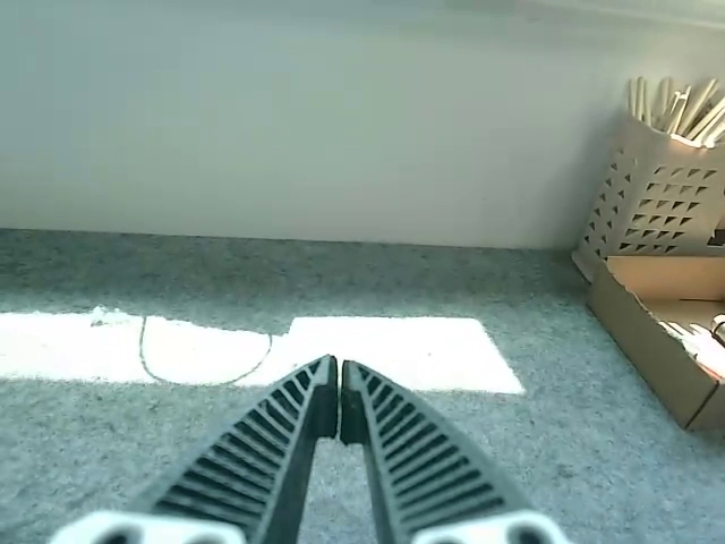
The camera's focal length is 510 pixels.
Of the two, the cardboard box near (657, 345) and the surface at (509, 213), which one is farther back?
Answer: surface at (509, 213)
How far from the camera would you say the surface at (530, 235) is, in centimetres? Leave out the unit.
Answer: 54.0
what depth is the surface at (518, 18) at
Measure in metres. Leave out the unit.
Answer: 0.411
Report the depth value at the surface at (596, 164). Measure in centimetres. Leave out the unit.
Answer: 49.6
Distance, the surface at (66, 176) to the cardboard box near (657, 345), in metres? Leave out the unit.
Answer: 0.509
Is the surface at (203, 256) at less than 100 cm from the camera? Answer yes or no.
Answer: Yes
